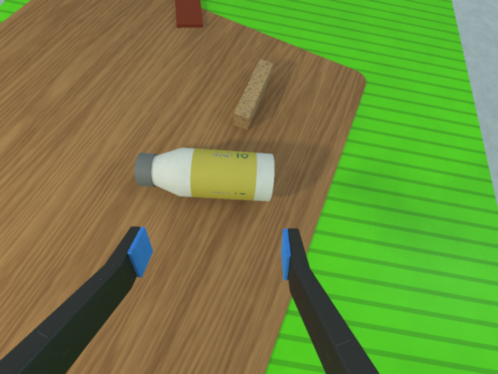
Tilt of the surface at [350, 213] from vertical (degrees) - 90°
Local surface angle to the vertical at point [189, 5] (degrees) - 90°
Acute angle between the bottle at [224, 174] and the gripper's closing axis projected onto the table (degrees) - 1°
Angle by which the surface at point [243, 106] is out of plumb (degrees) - 90°
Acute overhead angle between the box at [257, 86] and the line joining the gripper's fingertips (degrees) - 71°
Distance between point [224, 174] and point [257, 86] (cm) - 12.3 cm
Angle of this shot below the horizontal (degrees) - 68°
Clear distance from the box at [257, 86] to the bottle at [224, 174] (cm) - 4.3 cm
